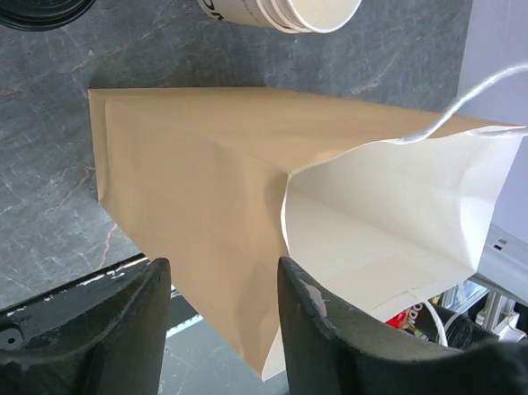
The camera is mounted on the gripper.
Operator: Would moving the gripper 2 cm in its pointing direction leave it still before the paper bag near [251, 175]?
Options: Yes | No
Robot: Yes
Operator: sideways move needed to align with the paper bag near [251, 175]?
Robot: Right by 1.3 cm
